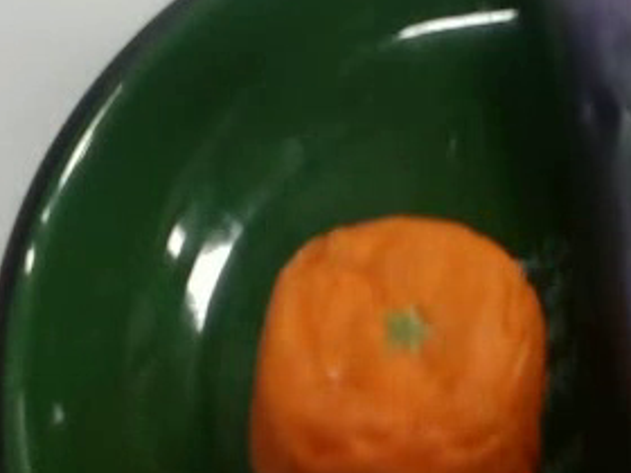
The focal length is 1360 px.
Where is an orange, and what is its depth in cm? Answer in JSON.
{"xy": [400, 384], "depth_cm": 23.4}
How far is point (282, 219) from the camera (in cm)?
29.7
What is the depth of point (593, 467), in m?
0.269
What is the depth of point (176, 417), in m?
0.274
